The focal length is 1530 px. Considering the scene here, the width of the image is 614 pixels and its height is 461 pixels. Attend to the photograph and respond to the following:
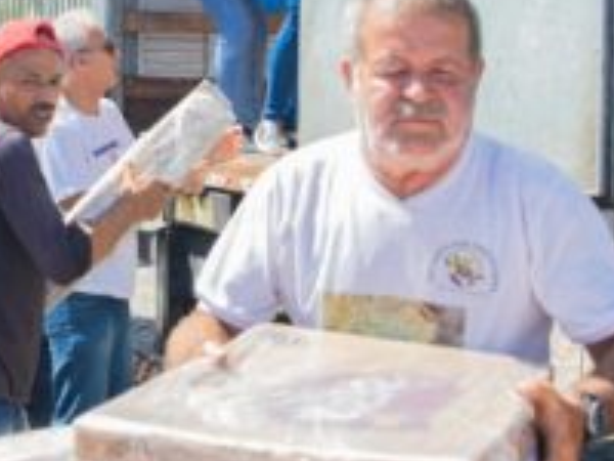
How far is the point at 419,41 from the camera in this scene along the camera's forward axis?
233 cm

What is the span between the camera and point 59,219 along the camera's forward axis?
379 cm

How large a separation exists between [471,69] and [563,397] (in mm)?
627

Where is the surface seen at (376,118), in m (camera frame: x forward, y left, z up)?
(2.39, -0.11, 0.17)

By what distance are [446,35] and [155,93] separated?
19.1 feet

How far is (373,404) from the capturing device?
177 cm

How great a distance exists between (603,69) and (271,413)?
2618 mm

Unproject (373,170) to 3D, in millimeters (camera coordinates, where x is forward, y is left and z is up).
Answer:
(2486, -105, 97)

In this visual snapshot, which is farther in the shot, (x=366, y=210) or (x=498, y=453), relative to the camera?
(x=366, y=210)

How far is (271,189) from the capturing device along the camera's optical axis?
2.57 m

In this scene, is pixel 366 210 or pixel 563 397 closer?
pixel 563 397

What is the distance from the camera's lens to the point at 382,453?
157 centimetres

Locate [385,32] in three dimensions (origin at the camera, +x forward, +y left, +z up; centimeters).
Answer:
(234, -12, 30)

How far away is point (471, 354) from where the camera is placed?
2037 millimetres

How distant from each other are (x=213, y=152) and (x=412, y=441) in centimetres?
246

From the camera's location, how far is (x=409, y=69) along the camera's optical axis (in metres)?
2.36

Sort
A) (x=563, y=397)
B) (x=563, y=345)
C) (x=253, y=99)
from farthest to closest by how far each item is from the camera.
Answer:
(x=253, y=99), (x=563, y=345), (x=563, y=397)

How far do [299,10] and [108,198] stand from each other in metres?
1.67

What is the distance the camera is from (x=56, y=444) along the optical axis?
2119mm

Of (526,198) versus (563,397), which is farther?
(526,198)

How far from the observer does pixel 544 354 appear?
2537mm

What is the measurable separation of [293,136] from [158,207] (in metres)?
2.02

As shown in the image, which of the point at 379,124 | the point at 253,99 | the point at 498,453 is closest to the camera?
the point at 498,453
